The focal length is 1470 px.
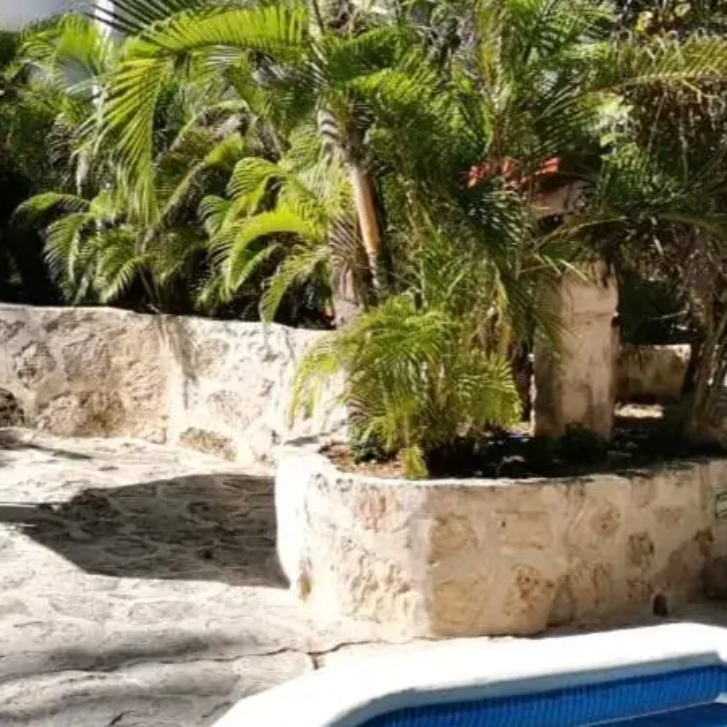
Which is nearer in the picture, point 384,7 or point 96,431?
point 384,7

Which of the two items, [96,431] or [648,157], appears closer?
[648,157]

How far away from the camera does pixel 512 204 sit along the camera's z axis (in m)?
5.75

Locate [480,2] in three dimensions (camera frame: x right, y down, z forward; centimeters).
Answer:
(48, -149, 601)

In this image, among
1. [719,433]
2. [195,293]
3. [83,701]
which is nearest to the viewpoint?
[83,701]

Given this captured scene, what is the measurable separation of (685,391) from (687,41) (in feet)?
5.91

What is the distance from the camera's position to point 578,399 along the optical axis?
255 inches

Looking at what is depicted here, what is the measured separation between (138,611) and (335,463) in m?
1.02

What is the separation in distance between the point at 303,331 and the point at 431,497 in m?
3.40

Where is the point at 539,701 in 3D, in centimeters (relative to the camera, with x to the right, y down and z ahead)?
(58, 111, 483)

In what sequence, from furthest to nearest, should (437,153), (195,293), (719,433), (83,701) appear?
1. (195,293)
2. (719,433)
3. (437,153)
4. (83,701)

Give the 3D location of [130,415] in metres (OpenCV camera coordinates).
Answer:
(-1.60, 0.35, 10.24)

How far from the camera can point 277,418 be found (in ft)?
29.9

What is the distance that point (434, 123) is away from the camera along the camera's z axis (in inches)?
228

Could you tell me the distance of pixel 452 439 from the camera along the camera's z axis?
241 inches

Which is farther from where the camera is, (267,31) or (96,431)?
(96,431)

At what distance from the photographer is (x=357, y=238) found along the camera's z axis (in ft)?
21.8

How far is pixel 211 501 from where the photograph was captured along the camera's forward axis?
8274mm

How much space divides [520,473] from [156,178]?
421 centimetres

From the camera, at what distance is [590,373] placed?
648 cm

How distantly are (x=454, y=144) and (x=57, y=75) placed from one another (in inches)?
228

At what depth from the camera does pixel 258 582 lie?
6.54 m

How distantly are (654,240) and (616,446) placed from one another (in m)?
0.97
